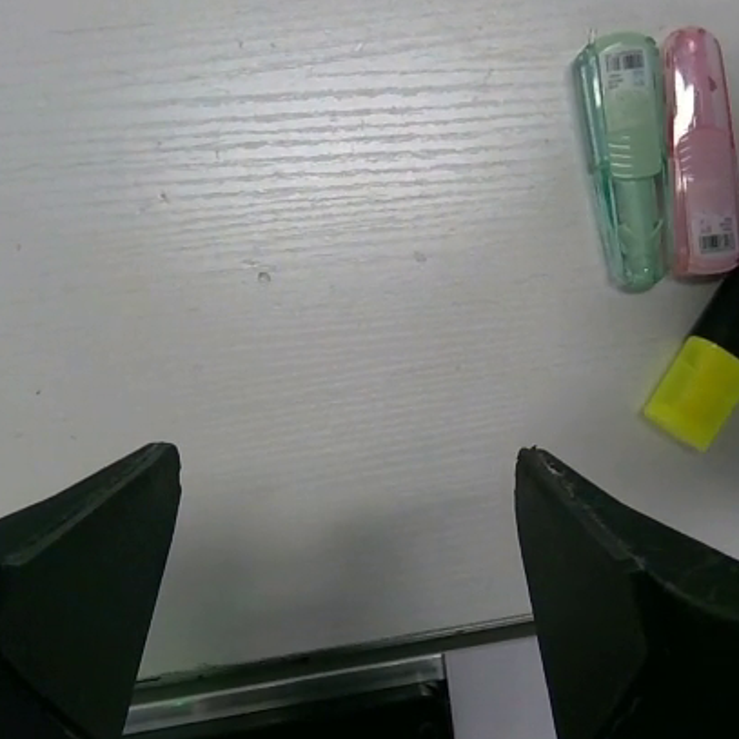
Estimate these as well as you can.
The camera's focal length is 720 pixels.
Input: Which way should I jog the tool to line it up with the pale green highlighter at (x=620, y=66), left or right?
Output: Right, as far as I can tell.
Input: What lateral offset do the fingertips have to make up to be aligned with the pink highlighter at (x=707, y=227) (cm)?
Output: 12.0cm right, more or less.
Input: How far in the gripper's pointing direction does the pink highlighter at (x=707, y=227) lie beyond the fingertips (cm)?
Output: That'd be 11.4cm.
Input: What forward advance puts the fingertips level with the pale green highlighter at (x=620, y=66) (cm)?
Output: About 14.9cm along the axis.
